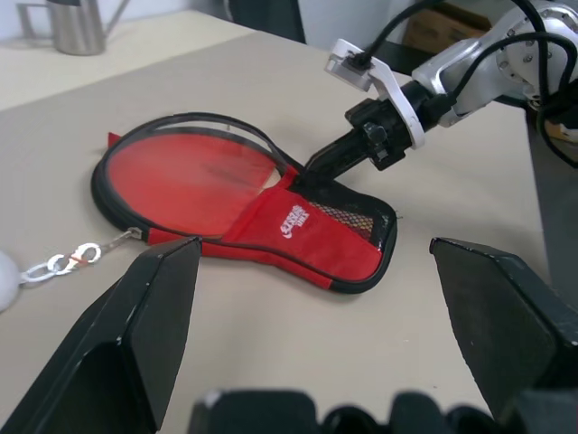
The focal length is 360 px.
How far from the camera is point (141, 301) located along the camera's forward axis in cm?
6.4

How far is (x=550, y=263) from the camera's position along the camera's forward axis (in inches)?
13.13

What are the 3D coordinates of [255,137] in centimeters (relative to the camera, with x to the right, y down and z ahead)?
(-3.7, -9.3, 40.1)

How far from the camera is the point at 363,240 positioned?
286mm

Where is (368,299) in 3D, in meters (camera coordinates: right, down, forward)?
(0.061, 0.061, 0.270)

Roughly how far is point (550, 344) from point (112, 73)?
1.895 ft

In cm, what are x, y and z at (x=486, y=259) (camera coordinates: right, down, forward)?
(4.3, 0.9, 7.7)

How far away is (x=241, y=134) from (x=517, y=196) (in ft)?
1.09

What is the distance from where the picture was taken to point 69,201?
0.964 feet

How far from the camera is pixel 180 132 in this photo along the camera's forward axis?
1.266ft

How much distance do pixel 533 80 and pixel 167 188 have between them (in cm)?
31.0

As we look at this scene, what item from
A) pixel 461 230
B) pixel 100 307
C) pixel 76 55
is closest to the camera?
pixel 100 307

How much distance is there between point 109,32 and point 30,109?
304 millimetres

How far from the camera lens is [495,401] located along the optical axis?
7.2 centimetres

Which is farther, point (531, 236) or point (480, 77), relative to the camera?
point (531, 236)

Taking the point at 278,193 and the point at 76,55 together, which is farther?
the point at 76,55

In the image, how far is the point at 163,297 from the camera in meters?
0.07

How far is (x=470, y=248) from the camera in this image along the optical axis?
3.33 inches

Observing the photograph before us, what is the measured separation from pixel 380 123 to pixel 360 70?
4.7cm

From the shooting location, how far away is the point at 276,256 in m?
0.27

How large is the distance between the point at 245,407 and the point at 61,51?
0.66 metres

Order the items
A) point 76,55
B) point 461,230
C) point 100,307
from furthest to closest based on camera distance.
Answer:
point 76,55, point 461,230, point 100,307

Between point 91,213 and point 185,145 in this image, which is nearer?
point 91,213
